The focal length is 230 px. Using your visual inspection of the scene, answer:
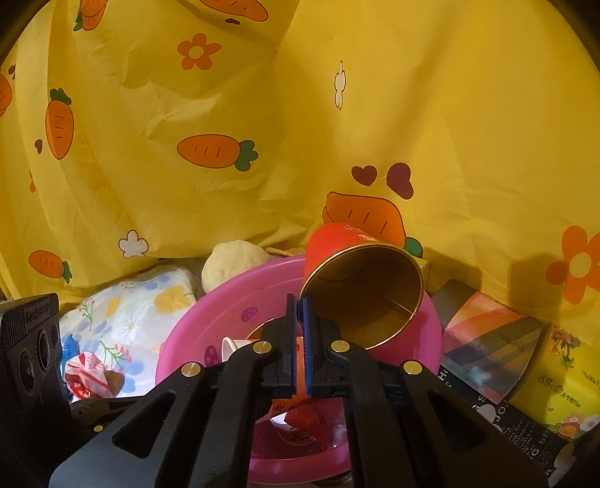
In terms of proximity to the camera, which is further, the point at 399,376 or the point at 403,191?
the point at 403,191

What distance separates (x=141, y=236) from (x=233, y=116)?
0.301 metres

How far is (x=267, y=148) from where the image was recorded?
0.454 metres

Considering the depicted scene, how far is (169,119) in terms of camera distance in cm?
37.2

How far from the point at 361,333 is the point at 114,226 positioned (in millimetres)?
457

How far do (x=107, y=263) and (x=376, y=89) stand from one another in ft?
1.886

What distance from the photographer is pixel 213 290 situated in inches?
10.01

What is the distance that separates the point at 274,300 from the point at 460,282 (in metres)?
0.245

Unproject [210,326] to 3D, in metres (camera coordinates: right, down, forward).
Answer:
(-0.098, 0.090, 0.235)

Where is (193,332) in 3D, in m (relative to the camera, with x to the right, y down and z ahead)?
(-0.109, 0.090, 0.213)

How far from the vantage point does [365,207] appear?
0.345 m

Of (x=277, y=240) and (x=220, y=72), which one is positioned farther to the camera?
(x=277, y=240)

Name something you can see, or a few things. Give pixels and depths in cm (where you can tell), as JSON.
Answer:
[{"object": "pink basin", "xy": [188, 338], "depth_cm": 20.3}, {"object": "crumpled red-white wrapper", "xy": [90, 375]}, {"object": "yellow carrot-print cloth", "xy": [263, 113], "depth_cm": 41.0}, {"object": "yellow pack", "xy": [559, 379]}]

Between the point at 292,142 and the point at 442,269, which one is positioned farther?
the point at 292,142

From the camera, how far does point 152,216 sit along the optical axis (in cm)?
40.0

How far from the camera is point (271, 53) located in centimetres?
34.3

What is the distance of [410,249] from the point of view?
12.28 inches

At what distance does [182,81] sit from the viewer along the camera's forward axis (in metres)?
0.332
